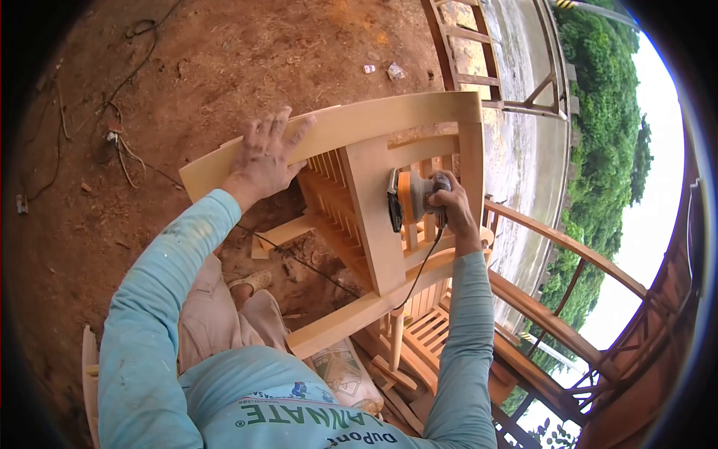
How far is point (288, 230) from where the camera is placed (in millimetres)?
1256

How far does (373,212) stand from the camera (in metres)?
0.531

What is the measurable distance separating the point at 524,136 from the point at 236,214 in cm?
412.7

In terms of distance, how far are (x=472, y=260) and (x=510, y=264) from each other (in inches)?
191.59

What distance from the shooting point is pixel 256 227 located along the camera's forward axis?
1172 mm

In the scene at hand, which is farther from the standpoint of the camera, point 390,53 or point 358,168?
point 390,53

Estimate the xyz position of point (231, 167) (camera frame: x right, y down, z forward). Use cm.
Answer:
(-19.6, -11.1, 31.9)

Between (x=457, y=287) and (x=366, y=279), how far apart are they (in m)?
0.393

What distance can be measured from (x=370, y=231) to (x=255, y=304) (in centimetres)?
54.6

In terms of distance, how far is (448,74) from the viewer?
0.898 m

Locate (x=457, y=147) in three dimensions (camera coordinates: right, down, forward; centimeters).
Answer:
(26.6, -23.0, 52.1)

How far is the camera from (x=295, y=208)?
50.18 inches

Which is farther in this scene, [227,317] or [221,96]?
[221,96]

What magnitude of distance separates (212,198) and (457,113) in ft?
1.711

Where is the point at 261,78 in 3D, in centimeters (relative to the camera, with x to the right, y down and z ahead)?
(-45.6, -78.1, 86.9)

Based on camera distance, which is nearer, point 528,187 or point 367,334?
point 367,334

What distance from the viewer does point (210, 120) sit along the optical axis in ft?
2.784

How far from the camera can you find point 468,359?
0.315m

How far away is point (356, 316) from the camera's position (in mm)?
655

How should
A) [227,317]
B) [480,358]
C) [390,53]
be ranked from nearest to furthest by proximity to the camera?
1. [480,358]
2. [227,317]
3. [390,53]

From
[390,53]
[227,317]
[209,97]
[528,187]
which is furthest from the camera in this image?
[528,187]

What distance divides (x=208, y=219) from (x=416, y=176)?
0.389m

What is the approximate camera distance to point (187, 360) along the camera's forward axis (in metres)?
0.343
